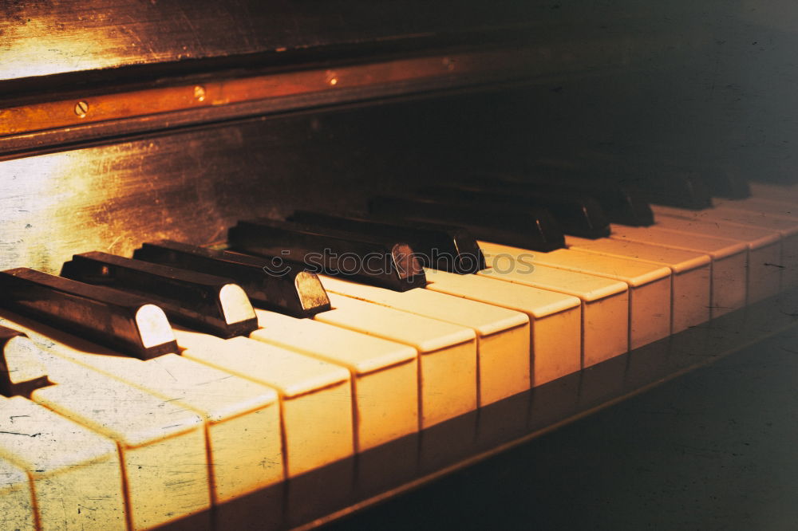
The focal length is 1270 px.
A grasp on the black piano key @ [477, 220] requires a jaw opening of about 1.1cm.
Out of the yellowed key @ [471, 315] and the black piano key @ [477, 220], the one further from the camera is the black piano key.
